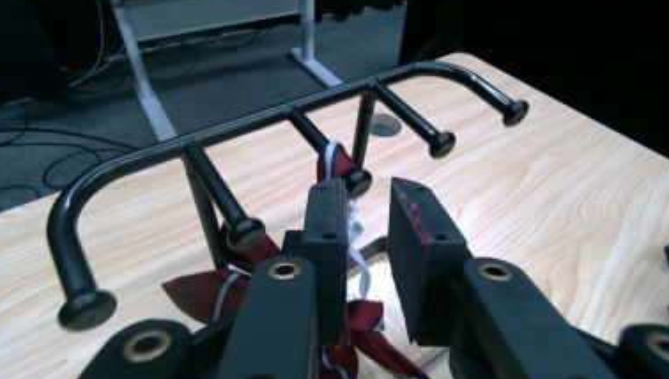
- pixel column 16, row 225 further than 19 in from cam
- no
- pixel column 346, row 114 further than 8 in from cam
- yes
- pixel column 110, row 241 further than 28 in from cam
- no
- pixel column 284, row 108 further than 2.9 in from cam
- yes
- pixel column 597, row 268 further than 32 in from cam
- no
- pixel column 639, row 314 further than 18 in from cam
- no
